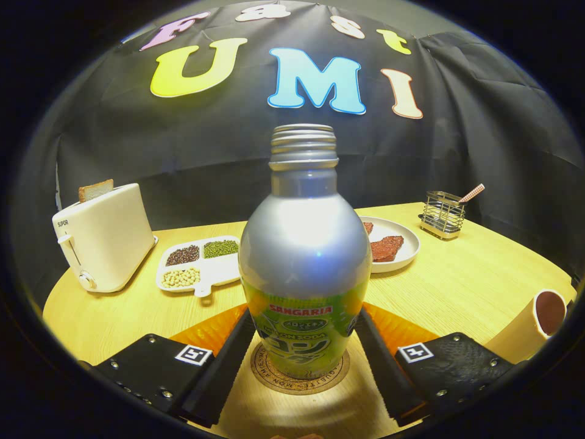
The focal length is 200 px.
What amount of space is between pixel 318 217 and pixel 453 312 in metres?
0.23

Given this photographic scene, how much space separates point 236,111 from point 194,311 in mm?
525

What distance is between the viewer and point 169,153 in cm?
43.4

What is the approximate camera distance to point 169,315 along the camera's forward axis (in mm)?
181

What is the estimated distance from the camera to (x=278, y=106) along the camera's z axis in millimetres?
474

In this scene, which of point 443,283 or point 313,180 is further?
point 443,283

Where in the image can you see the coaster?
(300, 385)

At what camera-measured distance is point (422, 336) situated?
0.07 metres

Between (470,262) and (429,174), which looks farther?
(429,174)

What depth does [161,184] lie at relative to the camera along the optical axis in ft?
1.49

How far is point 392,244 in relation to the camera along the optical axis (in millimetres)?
303

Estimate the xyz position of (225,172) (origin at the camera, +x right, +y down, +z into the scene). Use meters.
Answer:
(-0.179, -0.144, 0.496)

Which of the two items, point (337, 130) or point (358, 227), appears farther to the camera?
point (337, 130)

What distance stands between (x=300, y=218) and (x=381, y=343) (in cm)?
8.3

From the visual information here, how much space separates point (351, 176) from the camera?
0.60m

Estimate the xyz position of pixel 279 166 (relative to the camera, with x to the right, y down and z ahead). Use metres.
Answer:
(-0.006, -0.026, 0.081)

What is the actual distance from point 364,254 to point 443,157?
3.146ft

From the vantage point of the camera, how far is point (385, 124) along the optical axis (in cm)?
57.5
